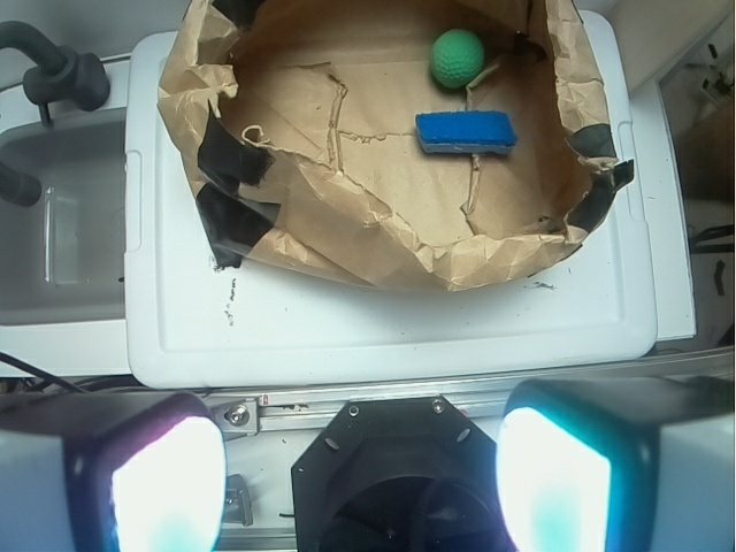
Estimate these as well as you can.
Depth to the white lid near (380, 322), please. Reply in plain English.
Relative to the camera, the white lid near (380, 322) sits at a depth of 29.6 centimetres.

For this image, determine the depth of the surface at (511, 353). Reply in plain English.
As far as I can tell, the surface at (511, 353) is 29.3 centimetres from the camera.

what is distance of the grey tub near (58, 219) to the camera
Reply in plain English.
The grey tub near (58, 219) sits 31.1 centimetres from the camera.

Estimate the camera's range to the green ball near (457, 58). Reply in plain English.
The green ball near (457, 58) appears at a camera distance of 28.5 centimetres.

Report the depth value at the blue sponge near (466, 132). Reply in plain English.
The estimated depth of the blue sponge near (466, 132) from the camera is 28.5 centimetres.

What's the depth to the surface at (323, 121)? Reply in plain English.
Along the camera's viewing axis, the surface at (323, 121) is 30.7 centimetres out.

